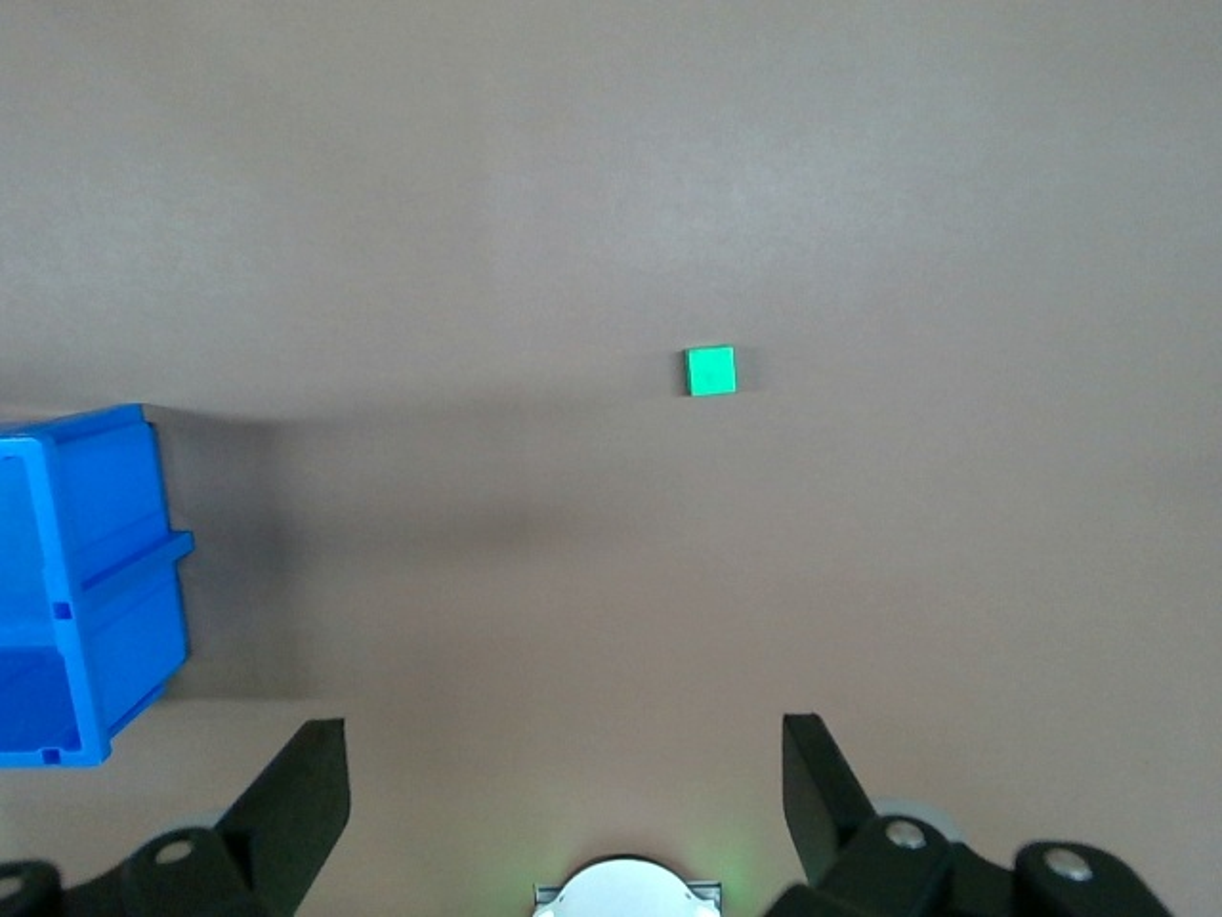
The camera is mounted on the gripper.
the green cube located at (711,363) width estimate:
3.7 cm
